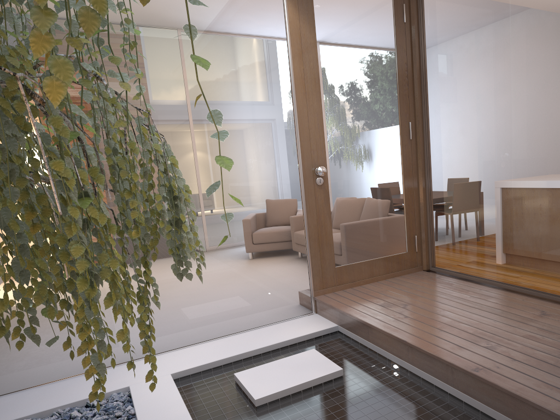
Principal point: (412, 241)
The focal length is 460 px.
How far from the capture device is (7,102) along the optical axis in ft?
2.15

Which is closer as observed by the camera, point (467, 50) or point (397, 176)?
point (467, 50)

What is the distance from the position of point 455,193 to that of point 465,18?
52.2 inches

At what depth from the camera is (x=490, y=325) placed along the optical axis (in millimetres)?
2751

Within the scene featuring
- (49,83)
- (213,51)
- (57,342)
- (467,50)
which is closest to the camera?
(49,83)

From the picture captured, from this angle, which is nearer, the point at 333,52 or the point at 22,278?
the point at 22,278

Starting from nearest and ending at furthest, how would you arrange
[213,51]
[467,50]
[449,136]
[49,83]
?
[49,83] → [213,51] → [467,50] → [449,136]

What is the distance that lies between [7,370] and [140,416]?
1.01 metres

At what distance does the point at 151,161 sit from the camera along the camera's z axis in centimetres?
124

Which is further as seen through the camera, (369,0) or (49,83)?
(369,0)

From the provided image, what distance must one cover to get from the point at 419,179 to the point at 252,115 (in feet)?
4.96

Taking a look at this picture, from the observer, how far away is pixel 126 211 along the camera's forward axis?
1.12m

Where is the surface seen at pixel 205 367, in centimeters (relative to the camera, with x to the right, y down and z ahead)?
(-124, 78, 284)

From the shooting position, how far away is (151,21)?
280 cm

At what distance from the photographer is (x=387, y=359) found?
283cm

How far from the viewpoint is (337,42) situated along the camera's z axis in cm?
352

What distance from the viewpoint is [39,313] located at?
8.67 feet

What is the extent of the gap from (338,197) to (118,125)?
2763mm

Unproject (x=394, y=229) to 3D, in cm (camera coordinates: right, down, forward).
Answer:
(-13, -10, 401)

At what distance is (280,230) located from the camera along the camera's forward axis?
3415mm

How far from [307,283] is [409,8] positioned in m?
2.41

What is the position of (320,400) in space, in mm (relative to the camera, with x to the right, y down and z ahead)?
(-444, 826, 2383)

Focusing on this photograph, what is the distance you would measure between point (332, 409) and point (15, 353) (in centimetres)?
189
